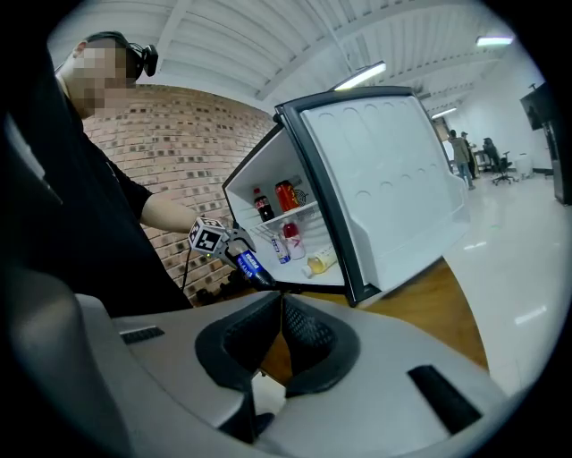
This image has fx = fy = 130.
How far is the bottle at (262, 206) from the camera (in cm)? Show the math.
Real size: about 15.2 cm
Opposite edges: (254, 189), (269, 219)
Size in pixels = sqrt((269 - 254)^2 + (219 - 189)^2) = 34 px
Depth = focal length * real size / size in pixels = 130 * 15.2 / 34 = 58.1 cm
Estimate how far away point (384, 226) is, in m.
0.227
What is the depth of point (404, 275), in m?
0.195
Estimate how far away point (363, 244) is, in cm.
21.2
